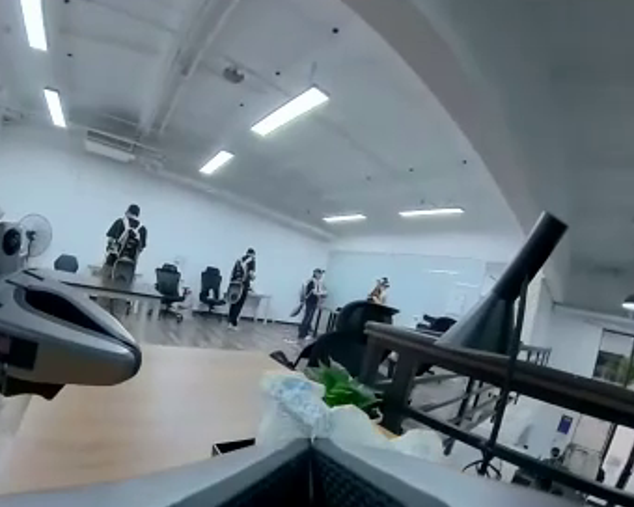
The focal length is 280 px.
How much more distant from the viewpoint is the surface at column 224, row 204 than the surface at column 414, row 66? Measure in m. Round it. Leave out the unit.
4.9
Is the surface at column 353, row 183 out past 8 m from the camera?
nope
Could you work out the distance between the surface at column 213, row 314 and the surface at column 224, row 204? Measure in m. Round it. Leave out the unit.
2.4
The surface at column 213, row 314 is how far from the camera? Measure in m. Round it. Leave out the unit.
5.7
Could you estimate how far the surface at column 258, row 219 is from the camera? Measure in m. Round it. Leave out the unit.
6.4
how far away is the surface at column 312, row 230 from the camera in this shot
Measure in m. Round it. Leave out the unit.
6.6
What depth would a depth sensor at the camera report for the surface at column 58, row 191? Measure in m. Round it. Leave out the unit.
4.3
